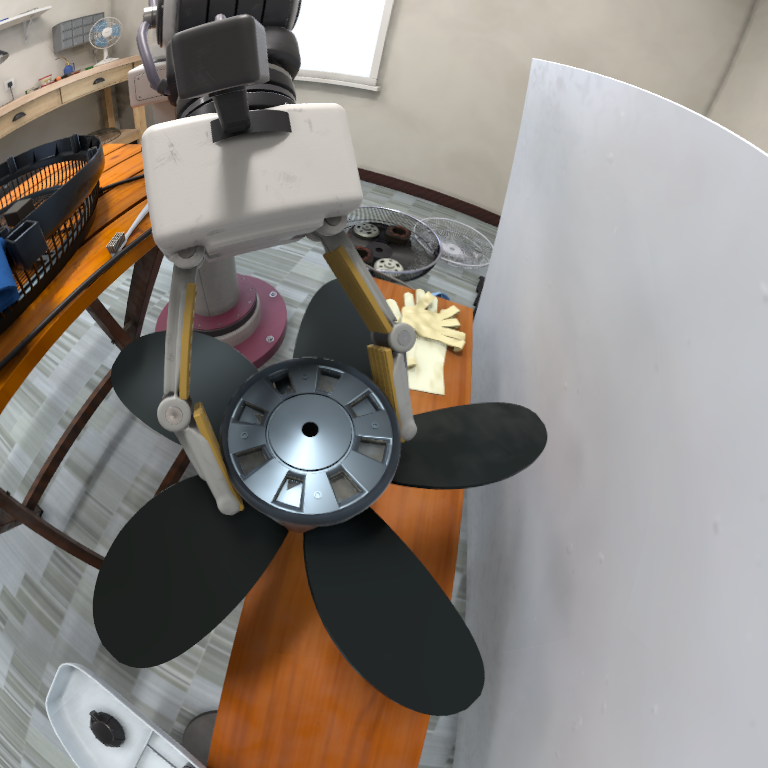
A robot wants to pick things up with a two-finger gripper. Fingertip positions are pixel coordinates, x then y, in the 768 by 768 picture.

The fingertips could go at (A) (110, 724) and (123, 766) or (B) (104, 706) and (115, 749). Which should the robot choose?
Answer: B

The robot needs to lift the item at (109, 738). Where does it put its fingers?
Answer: [[90, 703], [127, 751]]

